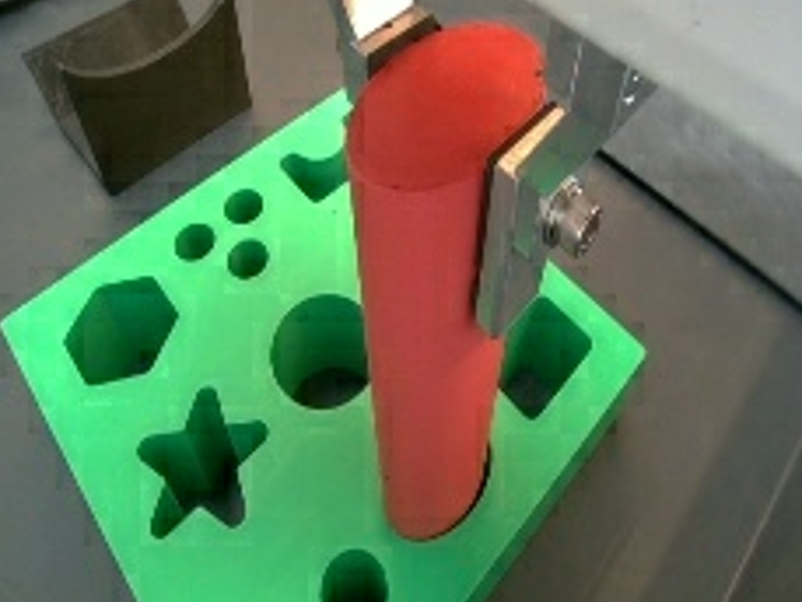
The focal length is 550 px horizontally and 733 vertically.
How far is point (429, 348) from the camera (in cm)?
14.4
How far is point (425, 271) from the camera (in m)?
0.125
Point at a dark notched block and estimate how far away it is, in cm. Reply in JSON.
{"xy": [131, 85], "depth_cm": 35.7}
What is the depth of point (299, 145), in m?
0.329
